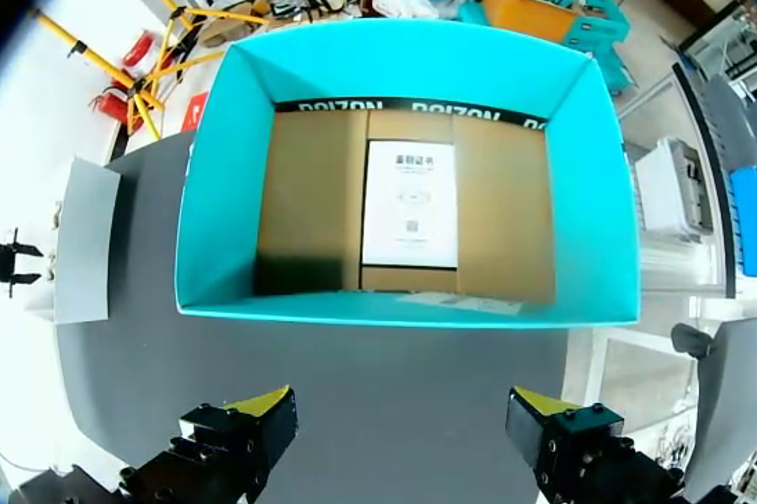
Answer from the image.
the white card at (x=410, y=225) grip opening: 111 millimetres
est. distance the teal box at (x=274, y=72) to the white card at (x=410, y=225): 261 millimetres
